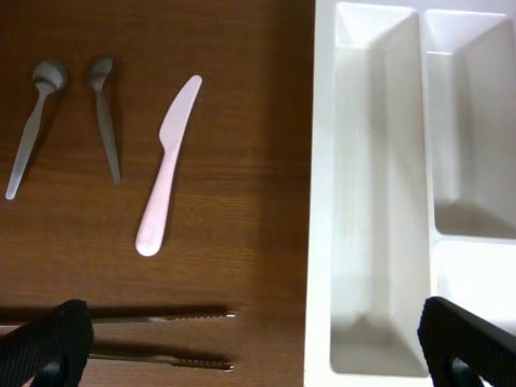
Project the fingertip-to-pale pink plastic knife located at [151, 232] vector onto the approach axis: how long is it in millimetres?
183 mm
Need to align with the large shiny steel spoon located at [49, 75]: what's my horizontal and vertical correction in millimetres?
194 mm to the left, 30 mm up
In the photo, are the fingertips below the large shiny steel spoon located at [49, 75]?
yes
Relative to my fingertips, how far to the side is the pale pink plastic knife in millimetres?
90 mm to the left
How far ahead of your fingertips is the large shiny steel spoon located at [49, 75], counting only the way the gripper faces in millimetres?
268 mm
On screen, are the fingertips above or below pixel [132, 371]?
above
